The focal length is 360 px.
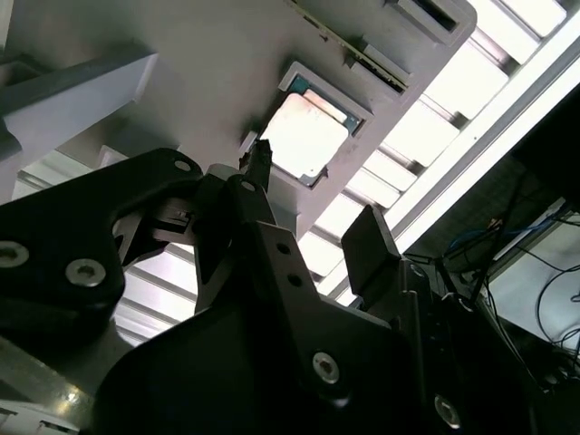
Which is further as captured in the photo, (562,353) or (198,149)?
(562,353)

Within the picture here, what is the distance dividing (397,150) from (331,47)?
0.081m

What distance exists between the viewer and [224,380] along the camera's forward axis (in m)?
0.062

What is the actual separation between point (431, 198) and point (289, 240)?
19.4cm

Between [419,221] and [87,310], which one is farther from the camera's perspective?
[419,221]

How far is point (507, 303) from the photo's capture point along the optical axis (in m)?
1.275

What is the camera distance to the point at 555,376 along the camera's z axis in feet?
5.264

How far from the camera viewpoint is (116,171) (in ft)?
0.307

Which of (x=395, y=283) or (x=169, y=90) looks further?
(x=169, y=90)

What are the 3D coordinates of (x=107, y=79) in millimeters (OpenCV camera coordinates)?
(-82, -61, 161)

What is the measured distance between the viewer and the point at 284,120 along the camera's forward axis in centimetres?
20.9

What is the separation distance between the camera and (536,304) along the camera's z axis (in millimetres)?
1280

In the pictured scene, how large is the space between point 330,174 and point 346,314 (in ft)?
0.547

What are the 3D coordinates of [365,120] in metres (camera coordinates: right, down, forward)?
(0.045, -0.055, 0.210)

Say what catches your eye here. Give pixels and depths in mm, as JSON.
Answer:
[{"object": "cpu", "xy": [304, 136], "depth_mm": 213}]

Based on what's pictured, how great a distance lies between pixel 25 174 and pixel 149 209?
0.737 ft

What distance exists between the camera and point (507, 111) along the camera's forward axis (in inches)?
8.84

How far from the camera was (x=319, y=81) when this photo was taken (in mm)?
200
